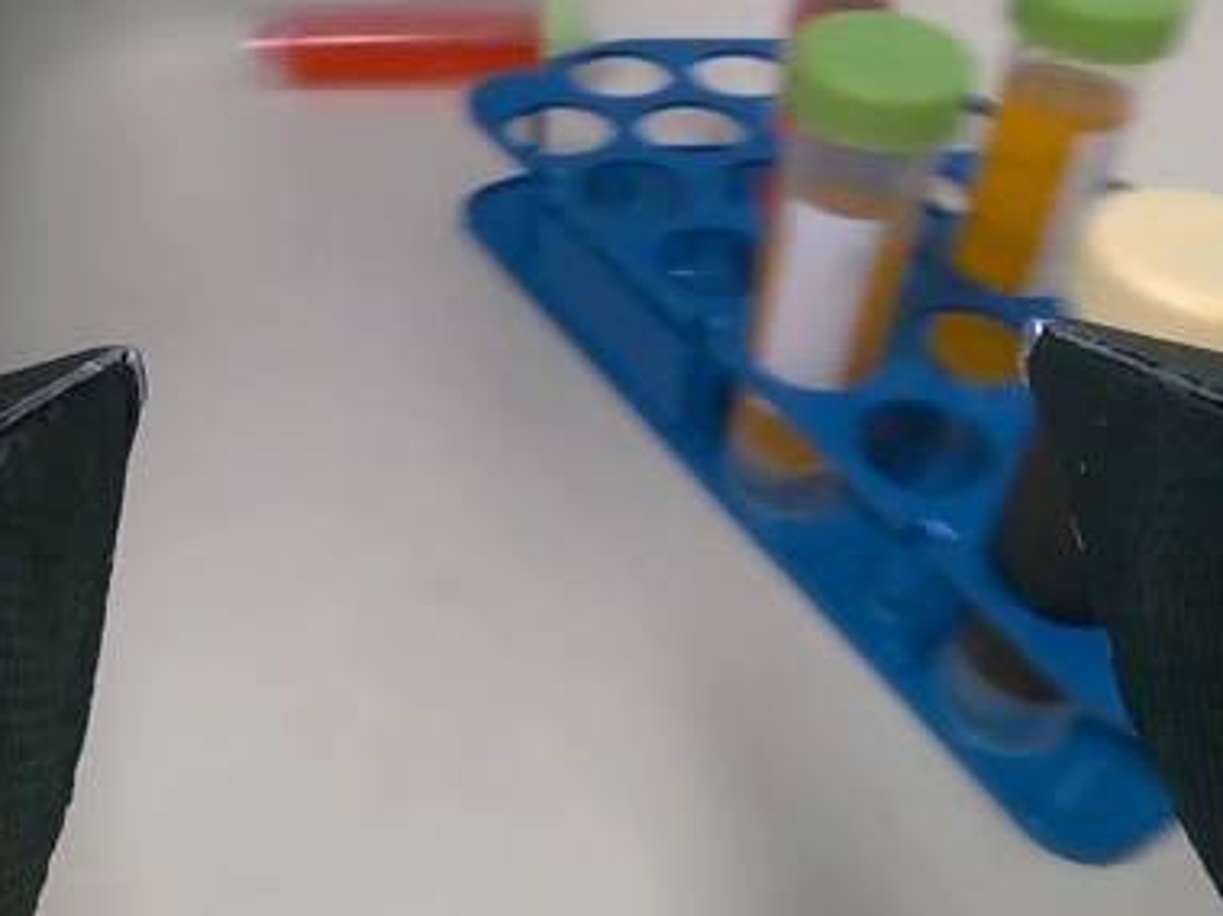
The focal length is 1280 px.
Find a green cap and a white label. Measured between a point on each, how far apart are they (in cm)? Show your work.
Green cap: pixel (879, 79), depth ≈ 23.3 cm
White label: pixel (827, 249), depth ≈ 25.2 cm
Difference across the image ≈ 3.1 cm
Depth difference = 25.2 - 23.3 = 1.9 cm
Distance = √(difference across the image² + depth difference²) = √(3.1² + 1.9²) = 3.6 cm
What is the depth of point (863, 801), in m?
0.242
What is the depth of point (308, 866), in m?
0.231
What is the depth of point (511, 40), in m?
0.438
